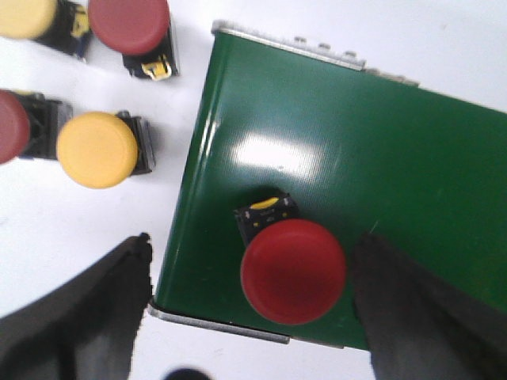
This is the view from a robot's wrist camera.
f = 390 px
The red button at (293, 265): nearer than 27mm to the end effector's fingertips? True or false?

False.

